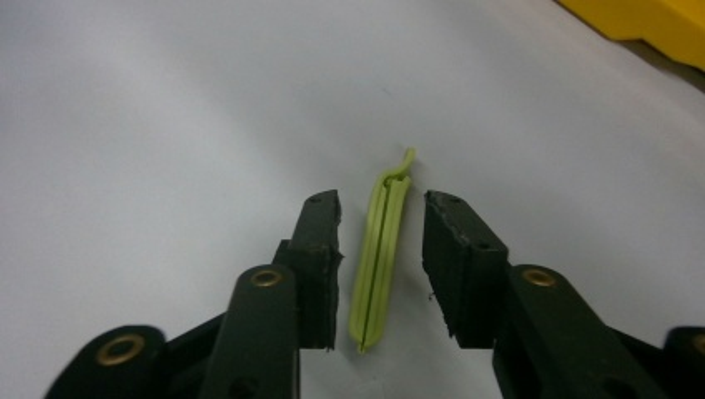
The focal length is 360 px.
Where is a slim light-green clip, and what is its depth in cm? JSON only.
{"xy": [378, 265], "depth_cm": 11.4}
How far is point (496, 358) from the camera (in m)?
0.072
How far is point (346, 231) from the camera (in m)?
0.126
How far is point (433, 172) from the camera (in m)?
0.135
